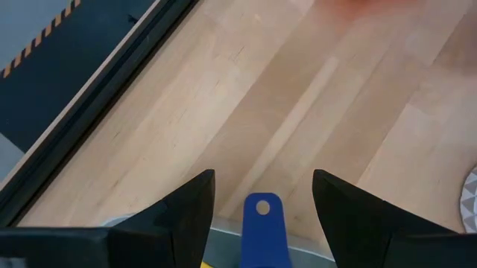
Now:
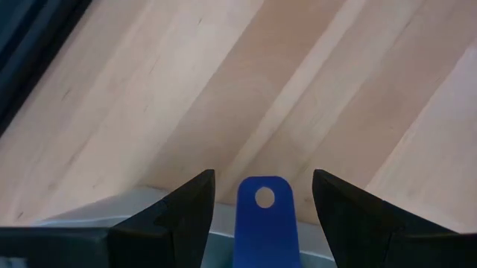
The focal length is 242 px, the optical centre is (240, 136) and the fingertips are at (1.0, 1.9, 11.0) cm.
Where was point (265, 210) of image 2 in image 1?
[263, 216]
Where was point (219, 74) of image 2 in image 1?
[229, 121]
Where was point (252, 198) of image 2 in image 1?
[253, 207]
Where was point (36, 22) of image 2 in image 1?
[106, 86]
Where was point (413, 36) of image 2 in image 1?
[367, 96]
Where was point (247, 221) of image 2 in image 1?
[251, 225]
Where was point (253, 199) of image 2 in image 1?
[254, 208]
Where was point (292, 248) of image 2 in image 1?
[282, 245]
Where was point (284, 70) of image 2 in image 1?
[276, 119]
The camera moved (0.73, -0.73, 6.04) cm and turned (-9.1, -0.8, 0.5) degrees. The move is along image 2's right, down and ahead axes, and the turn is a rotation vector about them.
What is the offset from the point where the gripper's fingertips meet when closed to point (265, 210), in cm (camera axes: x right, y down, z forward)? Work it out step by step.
Match in image 1: (263, 216)
Lens distortion: small
With the camera's turn undone = (263, 216) rotated by (9.1, 0.8, -0.5) degrees = (266, 175)
Shift in y = 175 - 210 = -35 px
Pixels from centre = 175 - 136 = 39 px
Depth = (focal length × move down - pixels from centre × move ahead) / shift = (242 × (-0.73) - 39 × 6.04) / (-35) = (-176.66 - 235.56) / (-35) = -412.22 / (-35) = 11.8 cm
Right of the camera = (x - centre x) × depth / focal length = (265 - 240) × 11.8 / 242 = 1.2 cm
Down from the camera = (y - centre y) × depth / focal length = (210 - 136) × 11.8 / 242 = 3.6 cm
Offset = (right, down, depth) - fingertips = (1.2, 3.6, 11.8) - (1.0, 1.9, 11.0) = (0.2, 1.7, 0.8) cm
Would closing now pinch that exact spot? no
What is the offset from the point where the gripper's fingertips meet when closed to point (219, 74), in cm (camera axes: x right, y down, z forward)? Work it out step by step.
Match in image 1: (229, 121)
Lens distortion: small
With the camera's turn undone = (229, 121) rotated by (9.1, 0.8, -0.5) degrees = (232, 82)
Shift in x = 232 - 219 = 13 px
Pixels from centre = 232 - 240 = -8 px
Depth = (focal length × move right - pixels from centre × move ahead) / shift = (242 × 0.73 - (-8) × 6.04) / 13 = (176.66 - (-48.32)) / 13 = 224.98 / 13 = 17.3 cm
Right of the camera = (x - centre x) × depth / focal length = (219 - 240) × 17.3 / 242 = -1.5 cm
Down from the camera = (y - centre y) × depth / focal length = (74 - 136) × 17.3 / 242 = -4.4 cm
Offset = (right, down, depth) - fingertips = (-1.5, -4.4, 17.3) - (1.0, 1.9, 11.0) = (-2.5, -6.3, 6.3) cm
Would closing now pinch that exact spot? no
